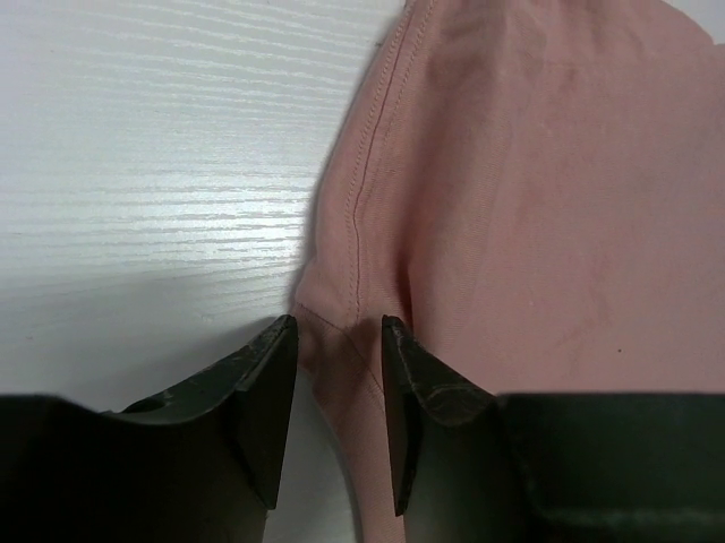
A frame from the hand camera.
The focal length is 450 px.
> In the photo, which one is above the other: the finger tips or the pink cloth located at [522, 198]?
The pink cloth located at [522, 198]
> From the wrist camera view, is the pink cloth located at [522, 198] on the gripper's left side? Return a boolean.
False
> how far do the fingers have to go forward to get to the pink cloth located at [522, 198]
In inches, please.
2.4
